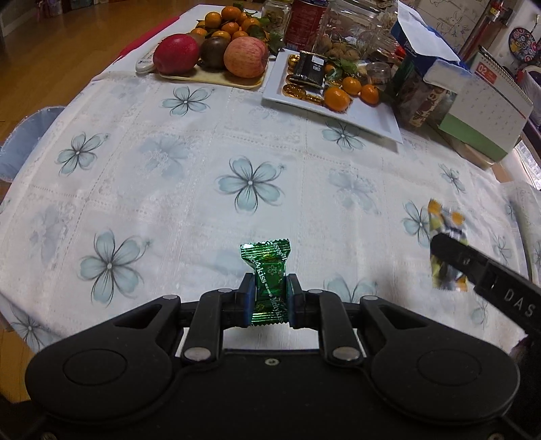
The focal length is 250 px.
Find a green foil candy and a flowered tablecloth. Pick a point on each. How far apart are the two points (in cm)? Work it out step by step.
Green foil candy: at (269, 267), depth: about 15.3 cm
Flowered tablecloth: at (169, 152), depth: about 29.2 cm
Difference in the image plane: about 17.2 cm
Depth difference = 29.2 - 15.3 = 13.9 cm
Distance = sqrt(difference in the image plane^2 + depth difference^2) = sqrt(17.2^2 + 13.9^2) = 22.1 cm
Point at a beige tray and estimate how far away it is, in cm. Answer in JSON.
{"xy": [216, 76], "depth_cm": 38.7}
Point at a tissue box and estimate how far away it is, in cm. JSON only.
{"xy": [423, 44], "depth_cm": 28.7}
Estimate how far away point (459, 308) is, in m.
0.271
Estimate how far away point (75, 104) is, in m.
0.301
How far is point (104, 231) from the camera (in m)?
0.228
